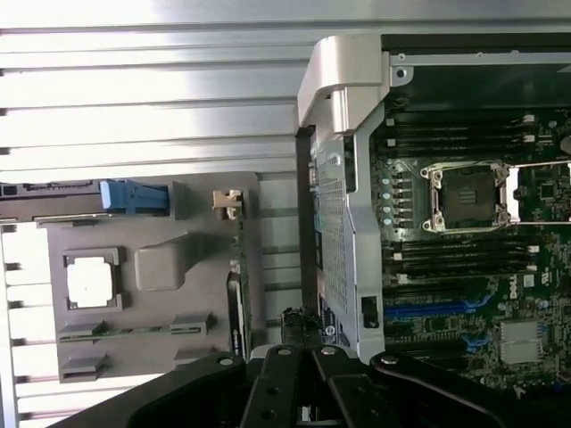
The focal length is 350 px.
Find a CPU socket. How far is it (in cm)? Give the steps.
Pixel: (467, 189)
Endpoints: (430, 198), (504, 196)
Apparent size = sqrt((504 - 430)^2 + (198 - 196)^2) = 74 px
Physical size ≈ 8.1 cm
Distance from the camera = focal length * physical size / apparent size = 350 * 8.1 / 74 = 38.3 cm
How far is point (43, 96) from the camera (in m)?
0.36
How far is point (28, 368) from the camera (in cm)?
36.8
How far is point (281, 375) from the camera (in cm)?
9.2
